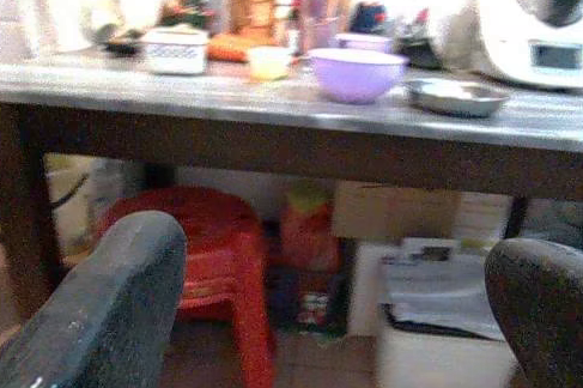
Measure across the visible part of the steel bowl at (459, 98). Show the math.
Physical size ≈ 12.7 cm
Edges: (410, 93), (503, 103)
Apparent size = √((503 - 410)² + (103 - 93)²) = 94 px
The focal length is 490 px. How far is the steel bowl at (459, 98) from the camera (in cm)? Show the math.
Distance = focal length × physical size / apparent size = 490 × 12.7 / 94 = 66.2 cm
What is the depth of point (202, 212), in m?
0.915
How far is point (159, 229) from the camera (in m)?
0.090
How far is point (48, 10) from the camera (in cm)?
117.5
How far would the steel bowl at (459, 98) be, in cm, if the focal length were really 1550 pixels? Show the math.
Distance = focal length × physical size / apparent size = 1550 × 12.7 / 94 = 209.4 cm
